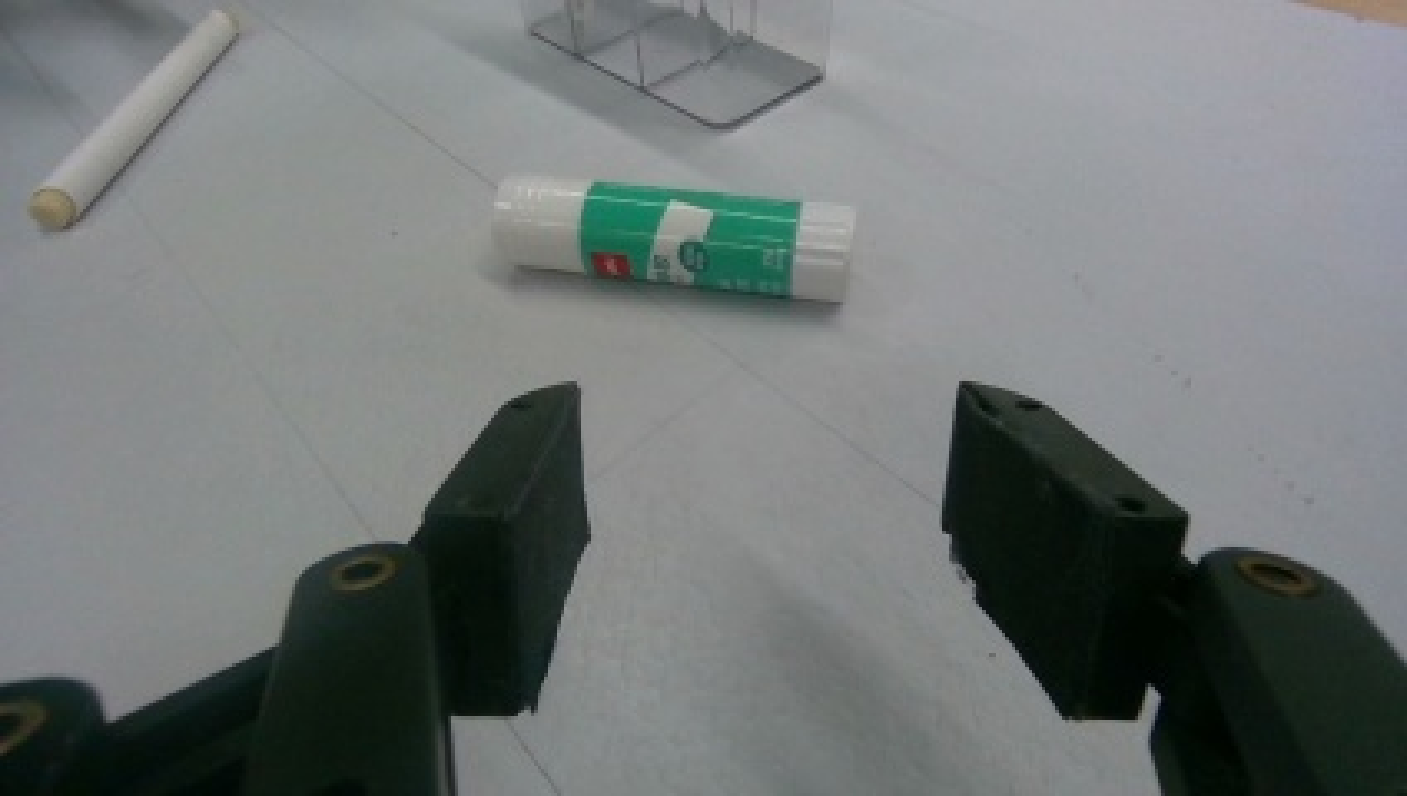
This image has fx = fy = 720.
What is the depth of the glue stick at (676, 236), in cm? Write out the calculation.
Real size: about 9.4 cm
Edges: (496, 217), (846, 254)
Size in pixels = sqrt((846 - 496)^2 + (254 - 217)^2) = 352 px
Depth = focal length * real size / size in pixels = 720 * 9.4 / 352 = 19.2 cm
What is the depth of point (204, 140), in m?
0.267
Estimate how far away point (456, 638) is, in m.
0.073
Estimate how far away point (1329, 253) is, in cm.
20.0
